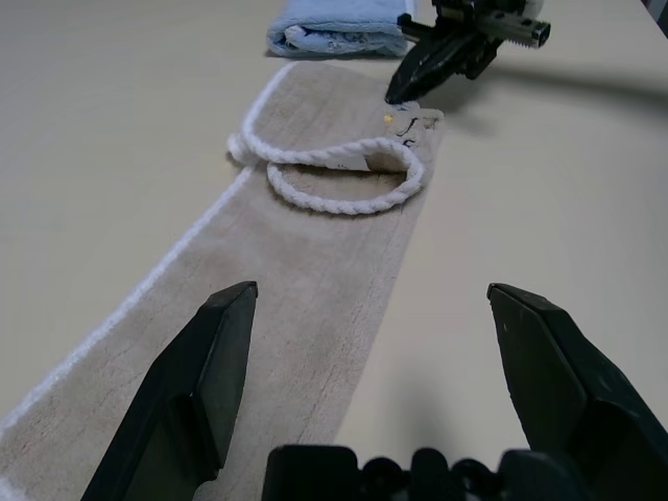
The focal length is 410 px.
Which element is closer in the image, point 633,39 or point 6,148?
point 6,148

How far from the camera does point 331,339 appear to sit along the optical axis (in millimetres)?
186

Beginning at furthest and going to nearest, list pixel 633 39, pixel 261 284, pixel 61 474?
pixel 633 39 > pixel 261 284 > pixel 61 474

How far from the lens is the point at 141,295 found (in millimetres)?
206

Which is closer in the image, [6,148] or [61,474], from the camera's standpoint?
[61,474]

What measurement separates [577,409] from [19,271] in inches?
10.36

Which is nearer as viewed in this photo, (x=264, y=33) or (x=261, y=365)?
(x=261, y=365)

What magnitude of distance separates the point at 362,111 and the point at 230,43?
240 mm

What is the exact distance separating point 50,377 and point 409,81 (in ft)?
0.896

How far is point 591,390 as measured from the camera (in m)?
0.072

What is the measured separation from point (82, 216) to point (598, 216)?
1.045 ft

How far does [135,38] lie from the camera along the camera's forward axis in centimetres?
48.4

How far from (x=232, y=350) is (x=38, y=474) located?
113 mm

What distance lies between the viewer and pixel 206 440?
0.259 feet

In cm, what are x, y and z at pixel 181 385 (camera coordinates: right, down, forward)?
(-2.8, 2.4, 7.5)

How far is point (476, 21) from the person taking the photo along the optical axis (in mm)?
280

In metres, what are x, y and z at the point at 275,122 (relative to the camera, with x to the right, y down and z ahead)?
(-0.043, -0.095, 0.296)

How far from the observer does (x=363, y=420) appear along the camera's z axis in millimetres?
164

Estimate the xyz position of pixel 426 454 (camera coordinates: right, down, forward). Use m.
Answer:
(0.015, 0.032, 0.065)

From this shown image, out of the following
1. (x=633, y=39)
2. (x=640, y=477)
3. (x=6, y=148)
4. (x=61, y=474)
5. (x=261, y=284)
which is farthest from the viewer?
(x=633, y=39)

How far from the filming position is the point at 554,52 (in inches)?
17.04

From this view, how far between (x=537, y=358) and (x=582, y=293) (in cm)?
14.3

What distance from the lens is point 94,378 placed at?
17.5cm
